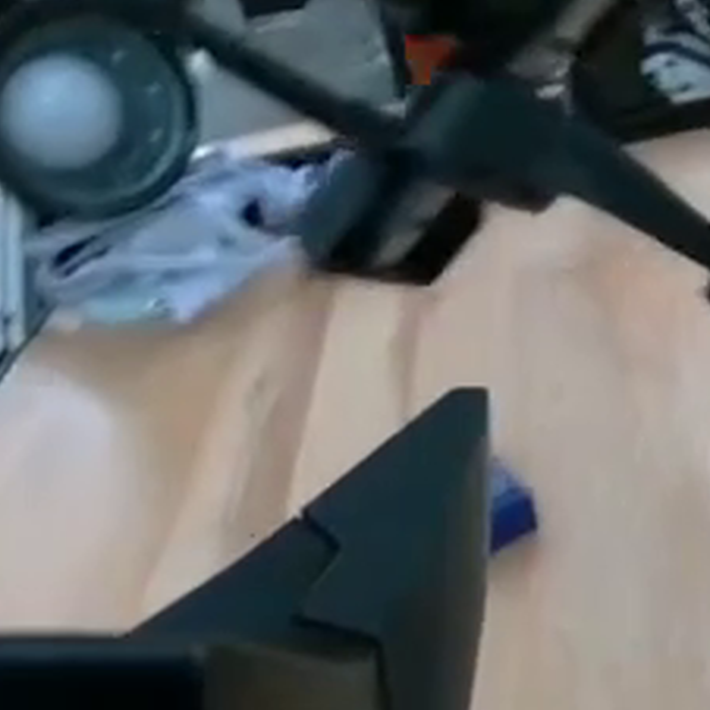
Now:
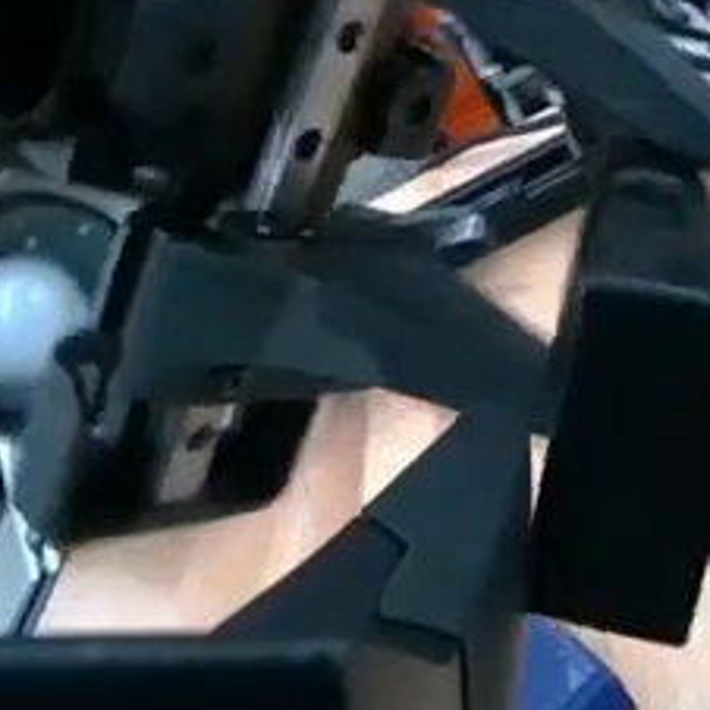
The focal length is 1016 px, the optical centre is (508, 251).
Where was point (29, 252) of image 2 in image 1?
[78, 52]
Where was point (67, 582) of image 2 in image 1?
[24, 365]
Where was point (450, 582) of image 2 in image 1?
on the gripper
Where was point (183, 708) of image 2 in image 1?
on the gripper
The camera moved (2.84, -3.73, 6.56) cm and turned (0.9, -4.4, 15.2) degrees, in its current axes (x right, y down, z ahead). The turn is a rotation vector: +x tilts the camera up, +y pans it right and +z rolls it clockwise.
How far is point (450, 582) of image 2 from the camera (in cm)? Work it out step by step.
In image 1: it moves with the camera, so can't triangulate
Depth by eye: about 6.4 cm
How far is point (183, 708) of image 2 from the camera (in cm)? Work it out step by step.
In image 1: it moves with the camera, so can't triangulate
Depth by eye: about 3.5 cm
